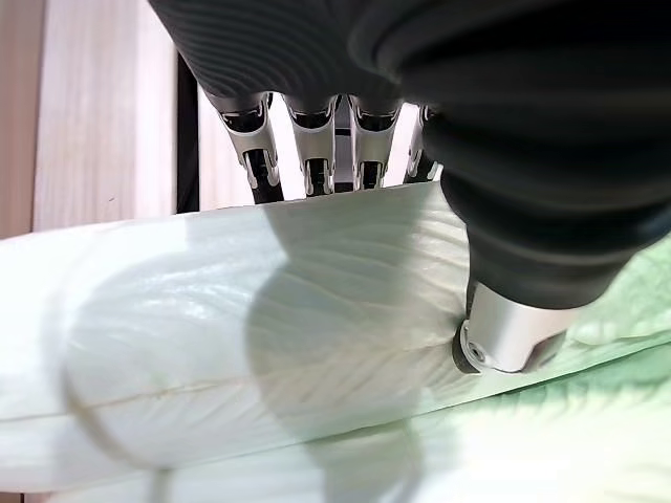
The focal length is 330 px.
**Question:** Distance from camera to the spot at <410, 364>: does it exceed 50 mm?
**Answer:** Yes.

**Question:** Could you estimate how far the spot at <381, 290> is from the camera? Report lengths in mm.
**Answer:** 109

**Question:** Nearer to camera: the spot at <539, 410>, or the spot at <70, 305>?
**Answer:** spot at <70, 305>

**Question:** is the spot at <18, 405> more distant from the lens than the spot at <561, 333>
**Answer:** Yes.

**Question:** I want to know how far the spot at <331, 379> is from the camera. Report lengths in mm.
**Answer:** 105

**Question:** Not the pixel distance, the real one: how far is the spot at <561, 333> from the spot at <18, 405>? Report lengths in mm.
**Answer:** 149

